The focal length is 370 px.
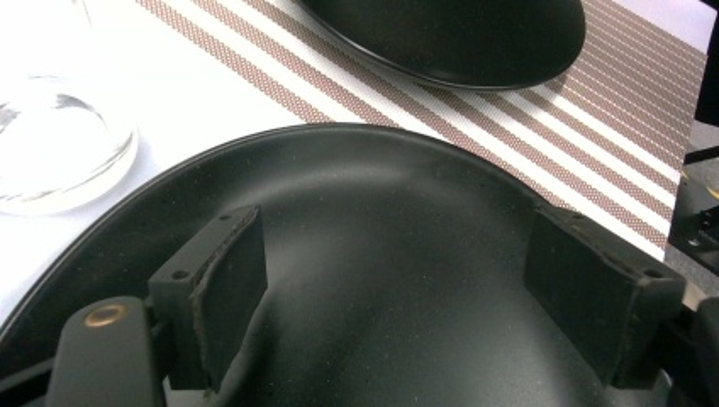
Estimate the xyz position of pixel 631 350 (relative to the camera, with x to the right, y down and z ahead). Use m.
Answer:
(0.050, 0.027, 0.068)

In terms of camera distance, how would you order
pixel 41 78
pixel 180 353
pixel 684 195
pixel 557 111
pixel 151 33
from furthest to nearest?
pixel 684 195, pixel 557 111, pixel 151 33, pixel 41 78, pixel 180 353

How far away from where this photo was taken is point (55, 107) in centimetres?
16.0

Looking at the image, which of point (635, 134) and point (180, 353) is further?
point (635, 134)

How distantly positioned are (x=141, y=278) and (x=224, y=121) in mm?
89

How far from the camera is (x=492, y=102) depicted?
22.7 centimetres

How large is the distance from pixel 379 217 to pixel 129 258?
0.09 m

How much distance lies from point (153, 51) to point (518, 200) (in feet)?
0.63

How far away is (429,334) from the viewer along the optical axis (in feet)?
0.45

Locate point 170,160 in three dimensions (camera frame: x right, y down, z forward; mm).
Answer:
(-85, -19, 163)

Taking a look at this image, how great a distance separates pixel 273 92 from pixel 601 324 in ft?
0.57

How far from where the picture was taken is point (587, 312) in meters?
0.08

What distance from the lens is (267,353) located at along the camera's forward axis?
0.399 feet

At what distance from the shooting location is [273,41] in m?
0.21

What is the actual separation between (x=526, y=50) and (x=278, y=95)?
16.3cm

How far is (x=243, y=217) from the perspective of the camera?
0.09 meters

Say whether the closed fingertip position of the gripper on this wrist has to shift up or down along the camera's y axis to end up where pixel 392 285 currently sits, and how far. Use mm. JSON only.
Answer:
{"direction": "down", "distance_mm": 24}

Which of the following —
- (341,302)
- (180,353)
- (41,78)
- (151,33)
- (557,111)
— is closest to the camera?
(180,353)

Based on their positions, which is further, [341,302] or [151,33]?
[151,33]

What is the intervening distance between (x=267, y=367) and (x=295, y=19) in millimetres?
194

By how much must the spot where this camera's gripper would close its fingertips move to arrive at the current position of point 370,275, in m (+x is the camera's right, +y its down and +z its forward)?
(-0.006, 0.020, 0.029)

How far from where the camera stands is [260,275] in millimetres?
95

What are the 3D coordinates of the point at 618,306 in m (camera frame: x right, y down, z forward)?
(0.049, 0.019, 0.069)

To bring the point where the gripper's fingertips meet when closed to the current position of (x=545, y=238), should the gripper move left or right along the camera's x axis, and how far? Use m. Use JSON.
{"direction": "right", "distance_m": 0.036}

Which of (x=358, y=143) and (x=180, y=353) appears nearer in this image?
(x=180, y=353)

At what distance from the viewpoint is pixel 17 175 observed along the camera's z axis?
5.70 inches

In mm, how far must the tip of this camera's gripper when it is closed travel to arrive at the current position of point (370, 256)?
35
